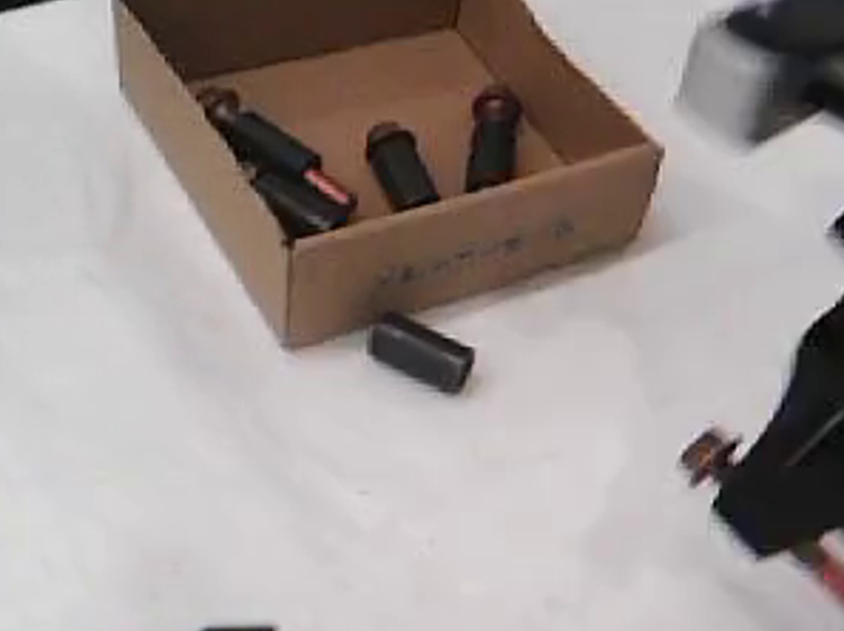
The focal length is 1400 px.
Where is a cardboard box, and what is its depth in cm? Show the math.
Position in the image: (495, 254)
Endpoints: (178, 175), (567, 59)
Span in pixels = √((567 − 178)² + (175 − 59)²) = 406 px
Actual span ≈ 15.5 cm
Depth = focal length × actual span / span in pixels = 1400 × 15.5 / 406 = 53.4 cm
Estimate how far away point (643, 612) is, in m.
0.438
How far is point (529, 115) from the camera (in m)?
0.573
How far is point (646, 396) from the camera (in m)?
0.495
